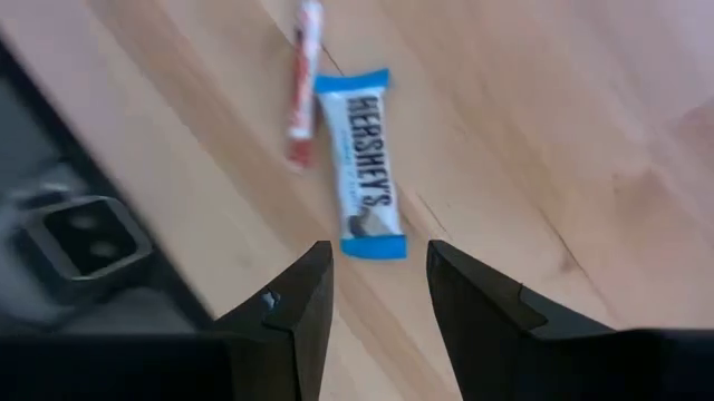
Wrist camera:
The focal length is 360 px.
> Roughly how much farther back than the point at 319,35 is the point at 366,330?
2.9 cm.
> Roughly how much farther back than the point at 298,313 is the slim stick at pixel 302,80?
10.4 cm.
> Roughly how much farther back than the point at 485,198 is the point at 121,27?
3.2 cm.
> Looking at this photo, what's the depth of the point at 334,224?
18.9 cm.
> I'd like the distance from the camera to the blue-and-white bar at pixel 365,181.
16.9 cm.
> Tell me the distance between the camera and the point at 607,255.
15.8 cm.
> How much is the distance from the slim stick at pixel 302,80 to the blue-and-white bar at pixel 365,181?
5.5 cm.
